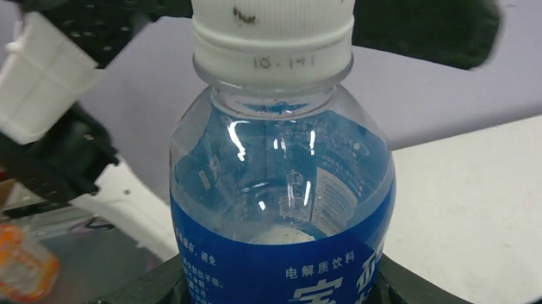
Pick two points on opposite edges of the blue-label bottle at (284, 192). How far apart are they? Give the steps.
Real size ~ 5.1 cm
Edges: (170, 192), (395, 192)
Size in the image = 395 - 170 = 225 px
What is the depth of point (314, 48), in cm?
6.7
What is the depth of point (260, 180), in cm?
7.5
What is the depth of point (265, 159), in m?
0.076
